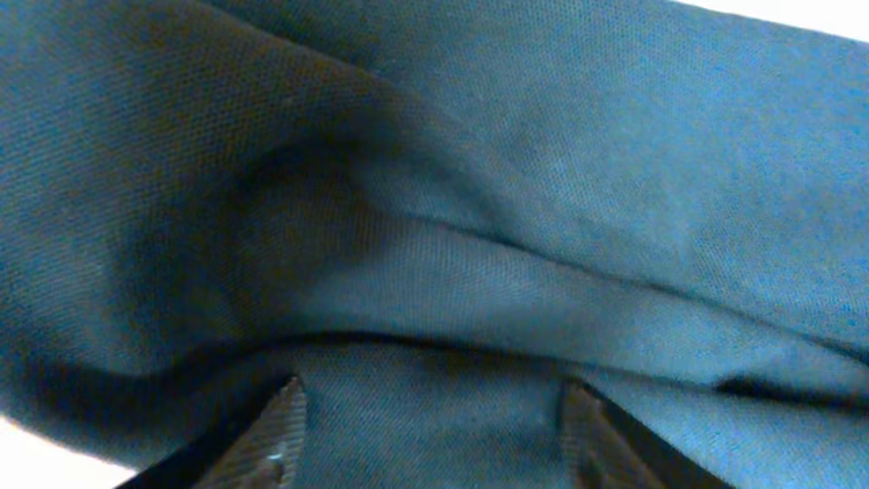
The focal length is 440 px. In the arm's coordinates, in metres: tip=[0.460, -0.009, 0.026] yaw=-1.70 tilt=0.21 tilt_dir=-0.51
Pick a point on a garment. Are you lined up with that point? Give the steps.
Garment: at (342, 192)
Going straight down, the gripper lands at: (429, 391)
Offset right in the picture ≈ -0.020 m
Offset up in the picture ≈ 0.043 m
Picture right, in the arm's axes = (cos(yaw), sin(yaw)) = (cos(-1.70), sin(-1.70)) = (-0.129, -0.992)
Picture up, in the arm's axes = (-sin(yaw), cos(yaw)) = (0.992, -0.129)
Move = offset right × picture right + offset up × picture up = -0.020 × (-0.129, -0.992) + 0.043 × (0.992, -0.129) = (0.045, 0.014) m
Target = tip + move = (0.460, -0.009) + (0.045, 0.014) = (0.505, 0.005) m
Distance to move = √(0.045² + 0.014²) = 0.047 m
Lined up (within 0.02 m)? 0.047 ≥ 0.02, so no
